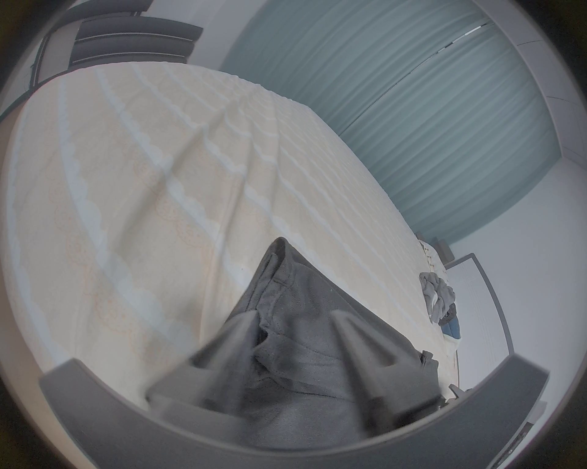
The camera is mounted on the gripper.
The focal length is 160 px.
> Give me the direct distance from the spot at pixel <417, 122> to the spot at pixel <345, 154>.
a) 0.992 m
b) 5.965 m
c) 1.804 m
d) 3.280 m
a
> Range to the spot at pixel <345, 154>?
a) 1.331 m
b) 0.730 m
b
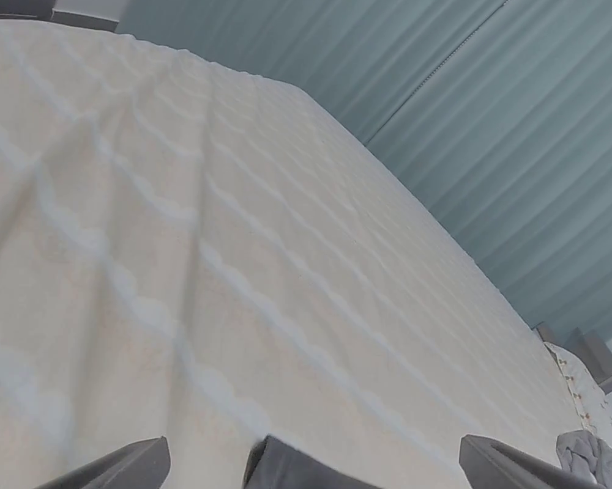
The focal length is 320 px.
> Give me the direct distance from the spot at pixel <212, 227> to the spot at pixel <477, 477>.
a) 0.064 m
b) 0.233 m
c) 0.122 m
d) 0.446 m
b
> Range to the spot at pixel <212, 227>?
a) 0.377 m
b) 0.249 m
b
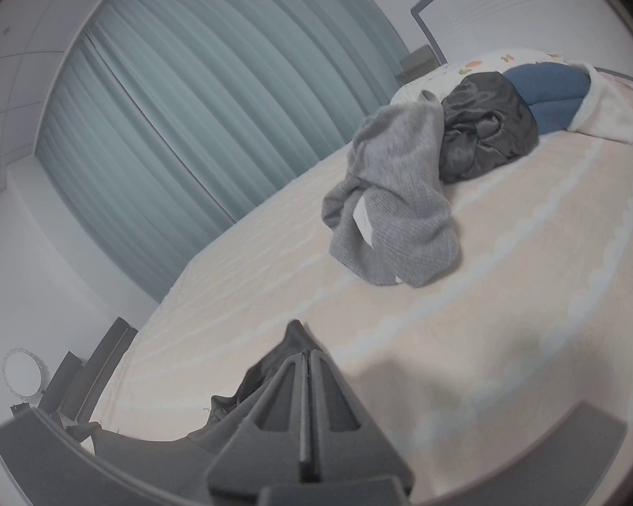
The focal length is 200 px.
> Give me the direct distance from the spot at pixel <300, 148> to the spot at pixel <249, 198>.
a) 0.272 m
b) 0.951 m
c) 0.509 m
c
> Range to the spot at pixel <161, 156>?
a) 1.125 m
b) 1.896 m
a
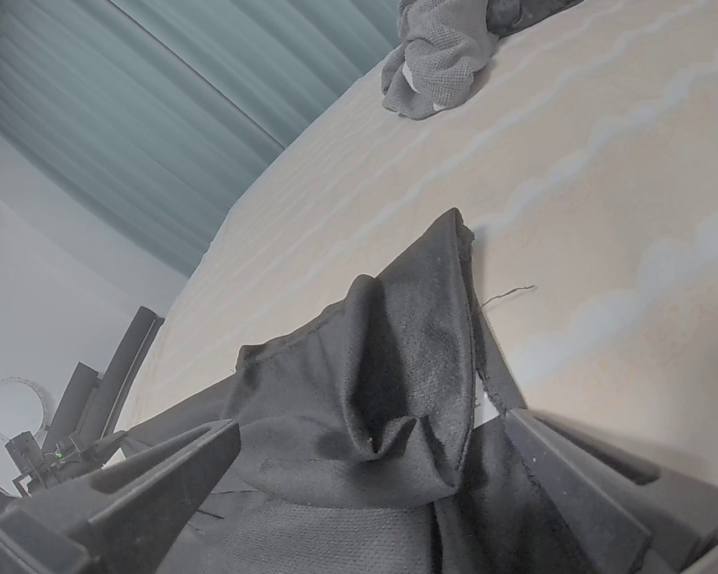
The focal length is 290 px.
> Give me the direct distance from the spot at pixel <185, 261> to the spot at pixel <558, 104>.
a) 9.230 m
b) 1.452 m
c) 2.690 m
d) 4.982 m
c
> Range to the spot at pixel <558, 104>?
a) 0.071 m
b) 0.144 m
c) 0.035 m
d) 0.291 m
b
